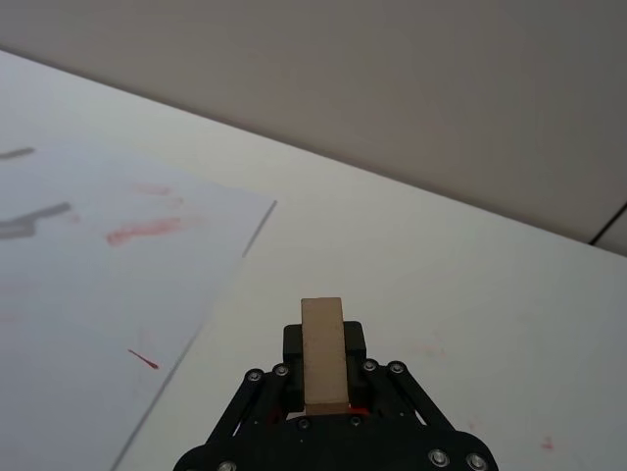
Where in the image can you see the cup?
I can't spot any cup.
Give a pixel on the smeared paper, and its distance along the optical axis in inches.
(89, 266), 10.4 in
